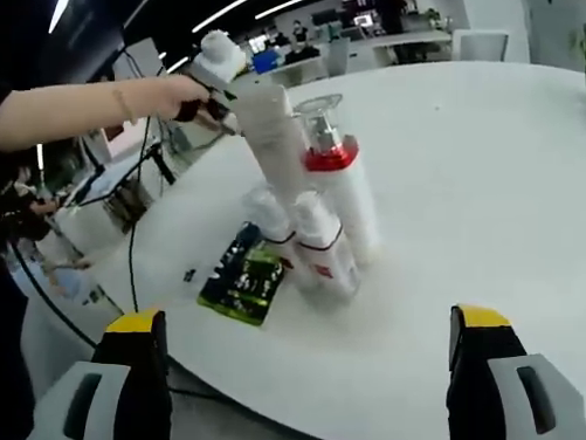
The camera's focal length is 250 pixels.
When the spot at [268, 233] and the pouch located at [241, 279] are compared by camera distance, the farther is the pouch located at [241, 279].
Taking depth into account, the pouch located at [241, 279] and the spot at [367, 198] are 18.3 cm apart.
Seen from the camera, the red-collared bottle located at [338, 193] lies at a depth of 19.0 cm.
